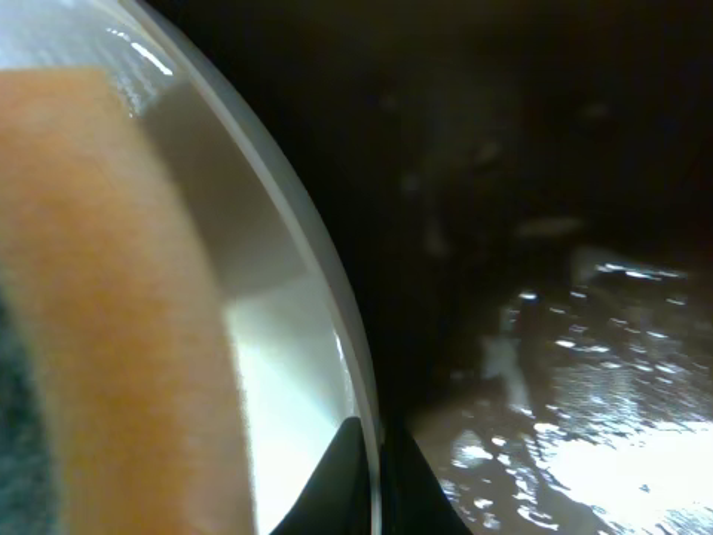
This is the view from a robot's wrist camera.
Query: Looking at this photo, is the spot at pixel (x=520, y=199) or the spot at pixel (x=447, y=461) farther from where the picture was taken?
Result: spot at pixel (x=447, y=461)
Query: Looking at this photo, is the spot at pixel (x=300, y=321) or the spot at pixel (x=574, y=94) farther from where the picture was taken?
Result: spot at pixel (x=300, y=321)
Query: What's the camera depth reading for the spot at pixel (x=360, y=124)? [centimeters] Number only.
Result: 8.0
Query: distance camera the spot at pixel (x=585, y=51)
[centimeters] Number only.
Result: 6.5
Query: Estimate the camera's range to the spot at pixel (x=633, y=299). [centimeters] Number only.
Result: 7.3
